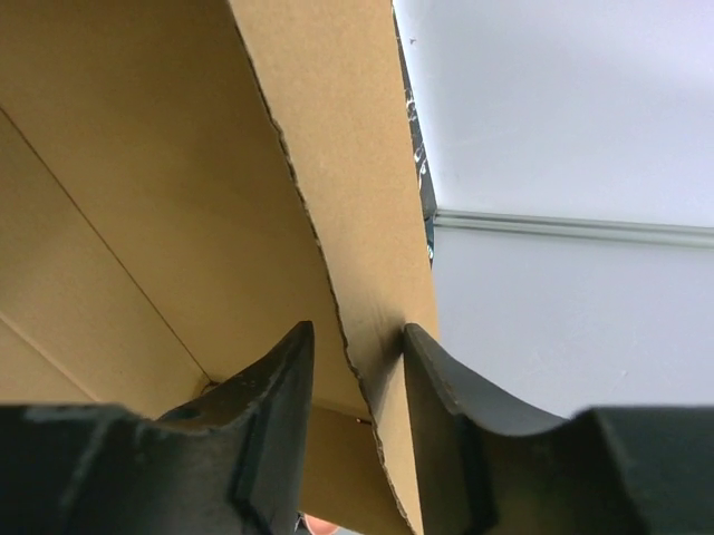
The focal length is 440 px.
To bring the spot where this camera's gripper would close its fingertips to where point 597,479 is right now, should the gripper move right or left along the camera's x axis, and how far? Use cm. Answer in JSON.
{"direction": "right", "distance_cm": 2.0}

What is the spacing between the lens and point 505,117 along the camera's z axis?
65.4 centimetres

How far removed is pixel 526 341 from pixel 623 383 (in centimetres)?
14.5

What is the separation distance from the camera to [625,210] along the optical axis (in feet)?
2.382

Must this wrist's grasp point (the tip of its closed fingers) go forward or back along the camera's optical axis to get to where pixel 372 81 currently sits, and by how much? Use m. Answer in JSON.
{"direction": "back", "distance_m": 0.050}

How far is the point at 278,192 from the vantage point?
168 mm

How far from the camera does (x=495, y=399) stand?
0.080 meters

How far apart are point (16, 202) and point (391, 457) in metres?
0.194

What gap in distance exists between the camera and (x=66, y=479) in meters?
0.031

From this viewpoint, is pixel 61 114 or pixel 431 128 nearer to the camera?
pixel 61 114

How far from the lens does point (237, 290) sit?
0.222 m

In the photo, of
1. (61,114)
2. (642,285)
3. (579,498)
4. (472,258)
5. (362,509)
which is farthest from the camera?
(472,258)

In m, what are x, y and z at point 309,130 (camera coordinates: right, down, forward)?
(-0.010, -0.027, 0.084)

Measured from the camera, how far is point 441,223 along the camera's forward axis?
34.52 inches

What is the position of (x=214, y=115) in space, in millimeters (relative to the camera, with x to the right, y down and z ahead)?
(-52, -55, 153)

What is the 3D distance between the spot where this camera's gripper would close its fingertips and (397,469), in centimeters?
5.5

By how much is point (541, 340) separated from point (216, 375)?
21.72 inches

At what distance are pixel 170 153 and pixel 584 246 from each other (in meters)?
0.756

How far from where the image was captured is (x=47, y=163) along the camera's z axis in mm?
202

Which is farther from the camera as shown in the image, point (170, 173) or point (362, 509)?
point (362, 509)

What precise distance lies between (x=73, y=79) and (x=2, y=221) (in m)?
0.073

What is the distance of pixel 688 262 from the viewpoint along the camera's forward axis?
0.697 metres

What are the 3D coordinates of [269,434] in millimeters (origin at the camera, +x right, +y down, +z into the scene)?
(-17, 30, 80)

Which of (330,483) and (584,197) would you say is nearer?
(330,483)

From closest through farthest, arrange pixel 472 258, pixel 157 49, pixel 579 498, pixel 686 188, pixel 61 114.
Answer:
pixel 579 498
pixel 157 49
pixel 61 114
pixel 686 188
pixel 472 258

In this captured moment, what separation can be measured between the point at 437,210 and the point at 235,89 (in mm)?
769

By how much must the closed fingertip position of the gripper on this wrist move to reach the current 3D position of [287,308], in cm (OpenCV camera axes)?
(-3.5, -0.2, 6.8)
